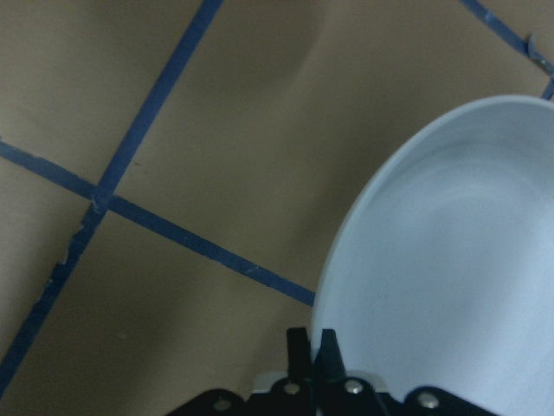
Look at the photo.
**Question:** Pick the nearer of pixel [128, 246] and pixel [489, 86].
**Answer:** Pixel [128, 246]

**Question:** Would you say pixel [240, 94] sits under 52 centimeters away from the camera? (yes/no)
**Answer:** Yes

**Question:** Pick the nearer of pixel [78, 163] and pixel [351, 155].
**Answer:** Pixel [78, 163]

**Question:** What distance separates pixel [149, 337] from the camera?
**Answer:** 26.0 centimeters

**Question:** What is the depth value of pixel [286, 258]?
**Answer:** 27.5 centimeters

**Question:** How far off is pixel [286, 258] from pixel [240, 94]?
**Answer:** 11.2 centimeters

